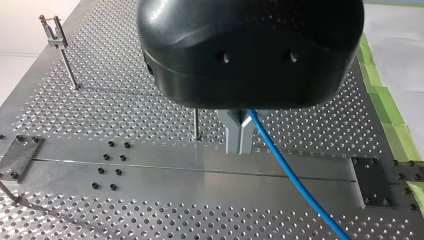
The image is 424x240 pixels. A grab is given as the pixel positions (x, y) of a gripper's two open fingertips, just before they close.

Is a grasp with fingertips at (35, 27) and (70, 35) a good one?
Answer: Yes

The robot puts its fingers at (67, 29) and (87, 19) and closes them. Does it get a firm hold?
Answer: No

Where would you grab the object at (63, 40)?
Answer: [[42, 36], [62, 25]]

